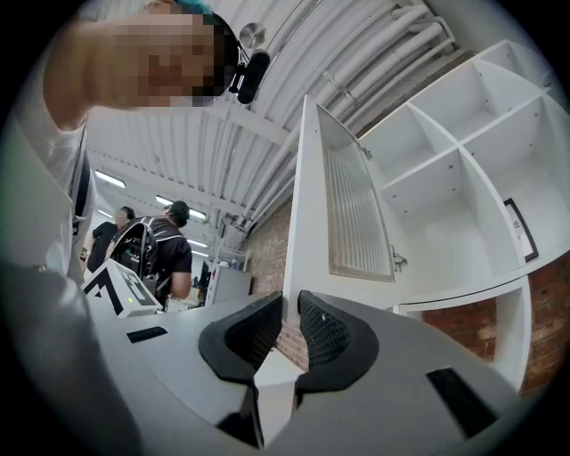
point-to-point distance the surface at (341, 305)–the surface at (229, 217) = 361 cm
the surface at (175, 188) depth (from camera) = 237 cm
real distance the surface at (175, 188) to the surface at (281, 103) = 277 cm
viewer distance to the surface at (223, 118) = 108 cm
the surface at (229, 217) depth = 330 cm
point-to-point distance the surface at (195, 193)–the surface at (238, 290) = 225 cm
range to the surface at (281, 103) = 113 cm
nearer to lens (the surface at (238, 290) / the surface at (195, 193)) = the surface at (238, 290)
